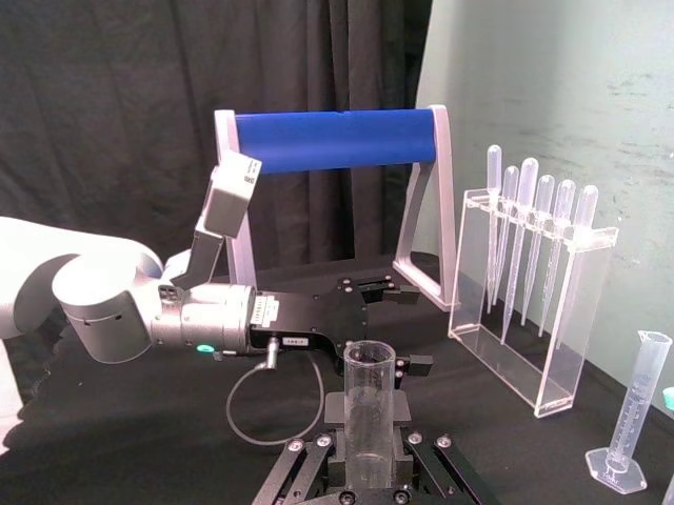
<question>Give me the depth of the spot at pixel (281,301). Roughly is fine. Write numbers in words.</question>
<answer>Fourteen inches</answer>
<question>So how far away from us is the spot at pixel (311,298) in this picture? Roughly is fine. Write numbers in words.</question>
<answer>Fourteen inches</answer>
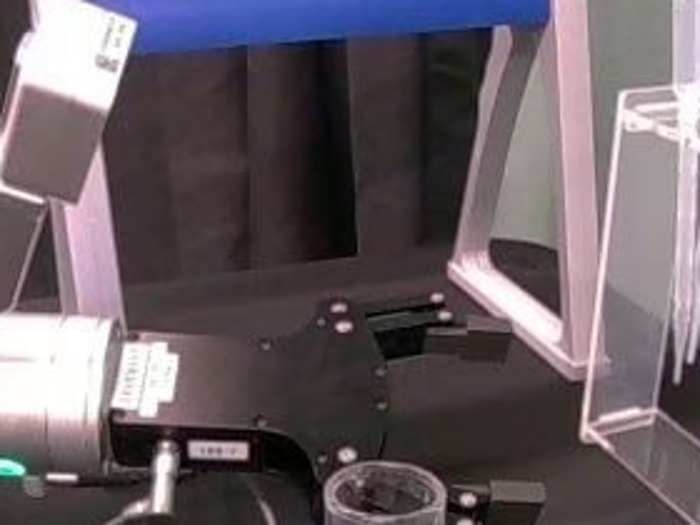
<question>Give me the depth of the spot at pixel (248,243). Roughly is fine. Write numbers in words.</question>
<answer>Forty-three inches</answer>
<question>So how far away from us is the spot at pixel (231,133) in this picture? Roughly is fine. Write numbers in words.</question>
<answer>Forty-two inches</answer>
